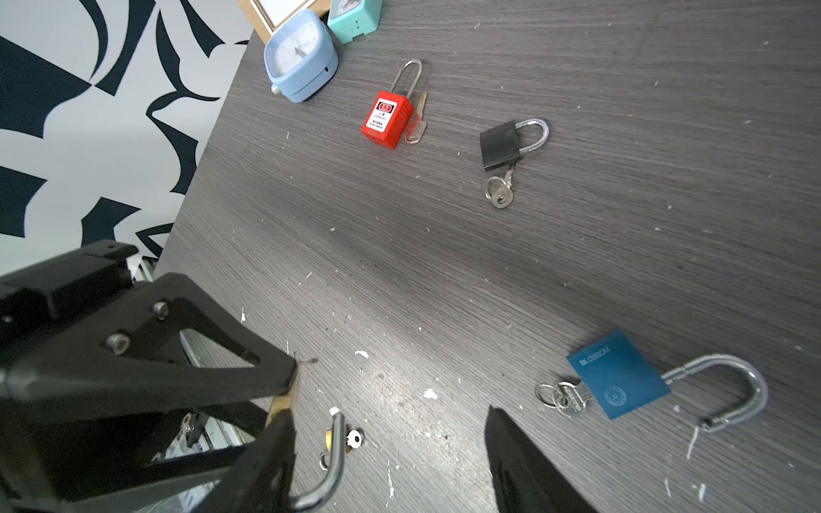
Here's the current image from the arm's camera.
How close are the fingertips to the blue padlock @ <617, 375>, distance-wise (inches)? about 5.9 inches
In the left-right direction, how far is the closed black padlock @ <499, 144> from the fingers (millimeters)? right 89 millimeters
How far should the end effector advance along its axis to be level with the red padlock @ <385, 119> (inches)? about 10.3 inches
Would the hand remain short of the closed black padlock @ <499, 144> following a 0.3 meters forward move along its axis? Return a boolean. false
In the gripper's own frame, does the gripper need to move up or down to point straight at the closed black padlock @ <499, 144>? up
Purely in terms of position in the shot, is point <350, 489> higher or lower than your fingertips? lower
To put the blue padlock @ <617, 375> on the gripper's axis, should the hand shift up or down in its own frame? down
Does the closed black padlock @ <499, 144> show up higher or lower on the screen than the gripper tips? higher
